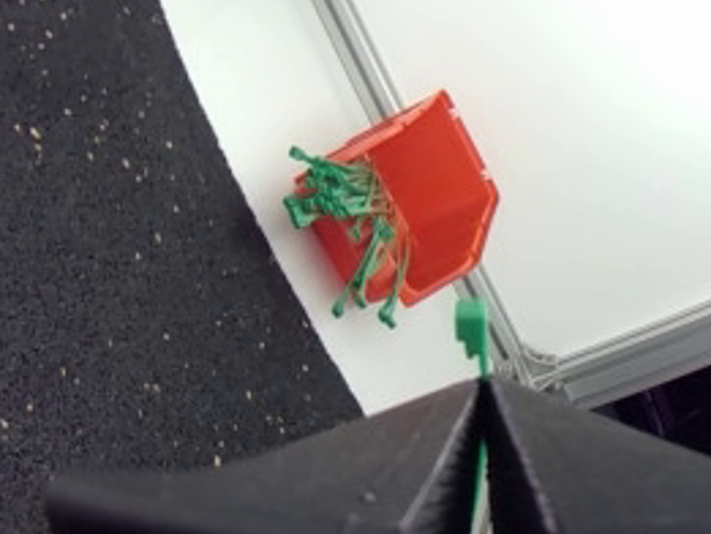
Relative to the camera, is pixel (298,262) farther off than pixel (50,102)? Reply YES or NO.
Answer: YES
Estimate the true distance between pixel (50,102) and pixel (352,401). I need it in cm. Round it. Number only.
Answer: 32
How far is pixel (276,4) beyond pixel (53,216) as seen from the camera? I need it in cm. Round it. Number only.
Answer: 35
